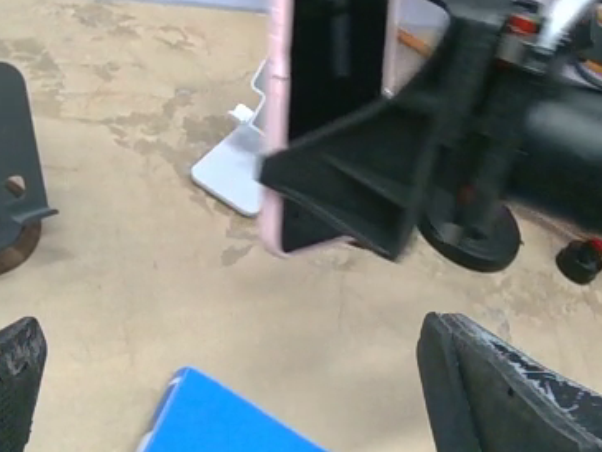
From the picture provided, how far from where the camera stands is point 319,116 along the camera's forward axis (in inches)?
13.28

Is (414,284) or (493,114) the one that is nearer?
(493,114)

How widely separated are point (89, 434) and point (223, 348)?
10.9cm

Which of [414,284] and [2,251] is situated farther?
[414,284]

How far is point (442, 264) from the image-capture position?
0.64m

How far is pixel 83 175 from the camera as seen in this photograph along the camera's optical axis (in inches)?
21.26

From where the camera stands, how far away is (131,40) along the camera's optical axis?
673 millimetres

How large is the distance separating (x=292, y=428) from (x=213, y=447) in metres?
0.07

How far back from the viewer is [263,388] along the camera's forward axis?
480mm

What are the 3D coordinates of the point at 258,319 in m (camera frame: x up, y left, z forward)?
(-0.067, 0.032, 0.516)

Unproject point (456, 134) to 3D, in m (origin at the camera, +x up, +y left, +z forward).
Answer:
(0.033, -0.056, 0.257)

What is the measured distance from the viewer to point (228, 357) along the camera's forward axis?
19.14 inches

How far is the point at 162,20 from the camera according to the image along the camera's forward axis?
28.13 inches

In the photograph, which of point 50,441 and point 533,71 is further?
point 50,441

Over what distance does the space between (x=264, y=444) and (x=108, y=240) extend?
184 millimetres

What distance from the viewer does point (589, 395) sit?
0.336ft

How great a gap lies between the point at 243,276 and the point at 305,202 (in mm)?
237
